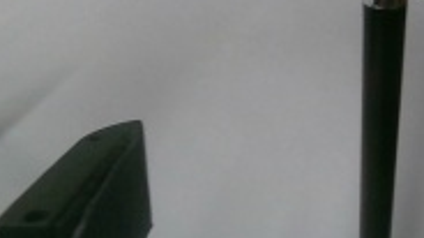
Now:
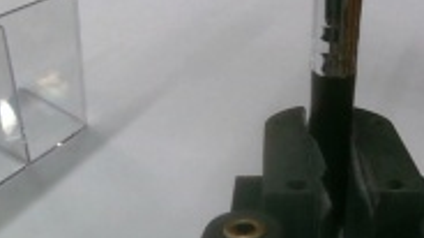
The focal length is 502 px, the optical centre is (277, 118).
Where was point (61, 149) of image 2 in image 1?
out of view
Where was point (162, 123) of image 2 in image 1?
[72, 104]
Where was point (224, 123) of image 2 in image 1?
[148, 97]
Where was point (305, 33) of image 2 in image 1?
out of view
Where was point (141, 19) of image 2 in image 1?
out of view
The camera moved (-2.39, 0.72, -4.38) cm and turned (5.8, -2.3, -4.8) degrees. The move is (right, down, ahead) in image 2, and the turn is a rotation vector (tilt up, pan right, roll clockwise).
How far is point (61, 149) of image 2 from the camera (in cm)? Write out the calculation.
In image 1: out of view, so can't triangulate
Depth ~ 26.6 cm
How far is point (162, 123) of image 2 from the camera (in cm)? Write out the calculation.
In image 1: (72, 104)
Lens distortion: small
With the camera's turn undone = (72, 104) rotated by (-5.8, 2.3, 4.8) degrees = (95, 139)
Shift in x = 95 - 162 = -67 px
Pixels from centre = 95 - 277 = -182 px
Depth = (focal length * move right - pixels from centre * move ahead) / shift = (502 * (-2.39) - (-182) * (-4.38)) / (-67) = (-1199.78 - 797.16) / (-67) = -1996.94 / (-67) = 29.8 cm
